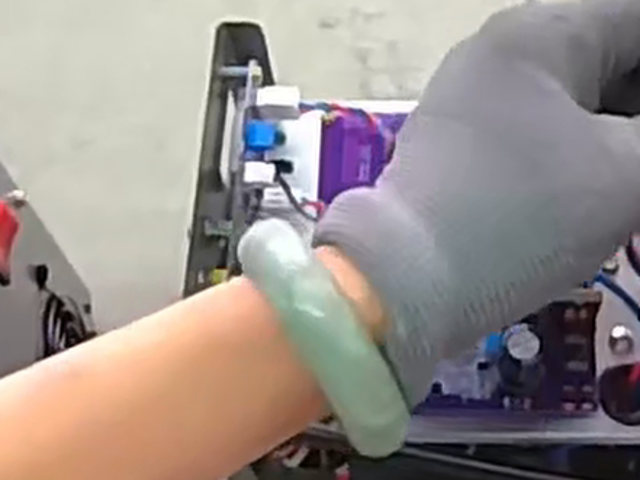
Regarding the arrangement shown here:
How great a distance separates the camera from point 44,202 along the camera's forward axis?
2.070ft

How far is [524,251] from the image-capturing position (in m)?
0.282

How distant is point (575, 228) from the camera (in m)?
0.284

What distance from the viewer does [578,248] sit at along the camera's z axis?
0.287m

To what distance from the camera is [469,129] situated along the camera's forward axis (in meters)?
0.294

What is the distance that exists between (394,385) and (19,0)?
1.570ft

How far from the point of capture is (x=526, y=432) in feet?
1.398

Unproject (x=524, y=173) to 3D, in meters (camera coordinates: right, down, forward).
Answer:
(0.052, -0.017, 0.283)

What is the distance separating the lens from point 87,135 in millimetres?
648

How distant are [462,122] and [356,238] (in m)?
0.042

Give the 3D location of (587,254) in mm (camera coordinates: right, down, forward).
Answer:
(70, 4, 289)

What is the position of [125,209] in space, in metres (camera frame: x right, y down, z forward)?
(-0.106, -0.016, 0.632)

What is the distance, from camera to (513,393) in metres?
0.420

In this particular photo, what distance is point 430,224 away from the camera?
283mm
